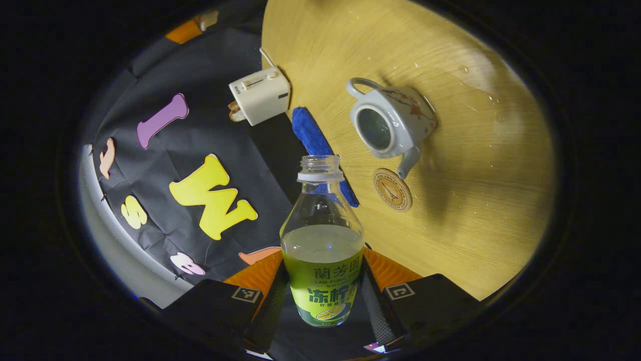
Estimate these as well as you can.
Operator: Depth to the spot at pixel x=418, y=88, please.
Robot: Approximately 10.6 centimeters.
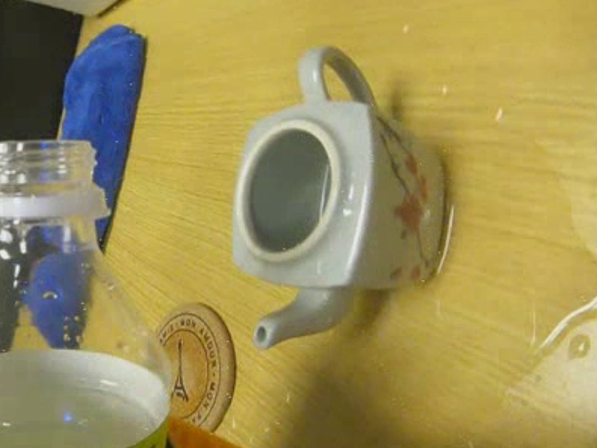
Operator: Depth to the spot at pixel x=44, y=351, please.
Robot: Approximately 7.8 centimeters.
